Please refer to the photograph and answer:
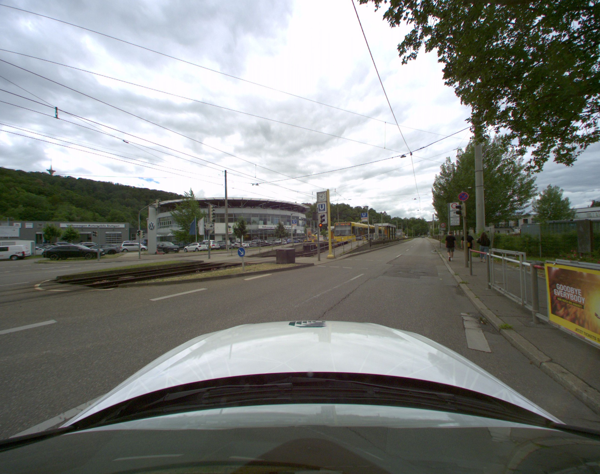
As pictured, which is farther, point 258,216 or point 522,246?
point 258,216

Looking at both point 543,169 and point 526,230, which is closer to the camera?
point 543,169

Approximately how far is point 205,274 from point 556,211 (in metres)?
59.6

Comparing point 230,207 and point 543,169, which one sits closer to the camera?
point 543,169

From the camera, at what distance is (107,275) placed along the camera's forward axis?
35.9 feet

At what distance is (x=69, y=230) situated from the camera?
52102 millimetres

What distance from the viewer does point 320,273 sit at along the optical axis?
9.13 meters

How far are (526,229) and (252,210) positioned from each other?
184 ft

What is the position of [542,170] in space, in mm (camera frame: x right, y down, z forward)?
(14456, -3871, 13596)

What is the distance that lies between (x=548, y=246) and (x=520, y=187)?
11.7 meters

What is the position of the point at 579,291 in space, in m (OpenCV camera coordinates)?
(3.40, 0.69, 2.77)

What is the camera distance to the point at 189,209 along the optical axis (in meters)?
50.7

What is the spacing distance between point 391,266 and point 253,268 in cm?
683

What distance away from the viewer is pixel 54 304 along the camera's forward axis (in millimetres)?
4992

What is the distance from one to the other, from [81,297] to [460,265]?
14.7 metres

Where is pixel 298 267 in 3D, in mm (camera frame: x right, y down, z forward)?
(-260, 1515, 10915)

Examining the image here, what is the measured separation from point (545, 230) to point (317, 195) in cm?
1394

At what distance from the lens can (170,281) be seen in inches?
285

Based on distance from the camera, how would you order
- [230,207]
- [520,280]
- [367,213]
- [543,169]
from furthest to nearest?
1. [230,207]
2. [367,213]
3. [543,169]
4. [520,280]

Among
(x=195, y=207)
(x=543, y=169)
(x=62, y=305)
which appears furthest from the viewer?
(x=195, y=207)

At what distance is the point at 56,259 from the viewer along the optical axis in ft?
73.2

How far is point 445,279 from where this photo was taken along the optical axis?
25.9ft

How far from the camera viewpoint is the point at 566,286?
297 centimetres
